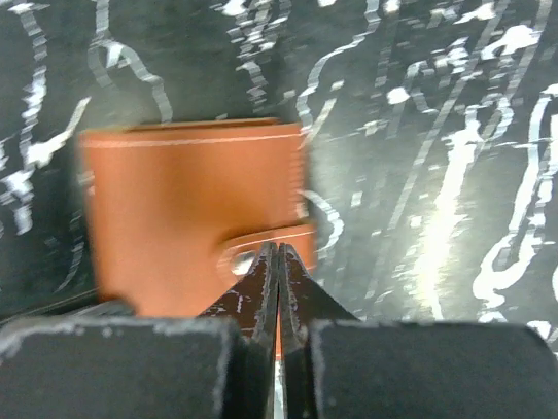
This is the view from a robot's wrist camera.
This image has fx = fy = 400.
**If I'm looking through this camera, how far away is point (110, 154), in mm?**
134mm

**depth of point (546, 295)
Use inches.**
7.7in

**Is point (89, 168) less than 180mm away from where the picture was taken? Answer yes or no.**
yes

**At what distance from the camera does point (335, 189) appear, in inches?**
7.0in

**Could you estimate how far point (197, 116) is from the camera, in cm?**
16.8cm

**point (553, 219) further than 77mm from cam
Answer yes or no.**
yes

